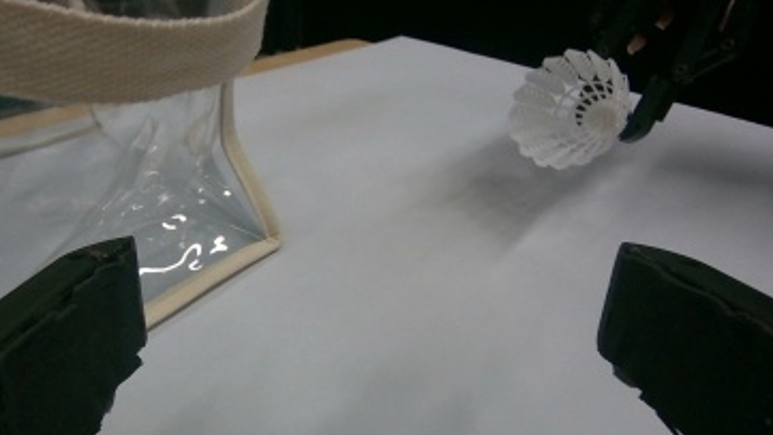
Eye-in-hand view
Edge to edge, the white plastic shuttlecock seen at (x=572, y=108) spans 6.5cm.
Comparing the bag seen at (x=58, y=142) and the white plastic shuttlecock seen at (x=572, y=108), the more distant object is the bag.
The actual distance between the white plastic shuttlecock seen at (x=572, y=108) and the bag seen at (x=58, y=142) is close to 37.5cm.
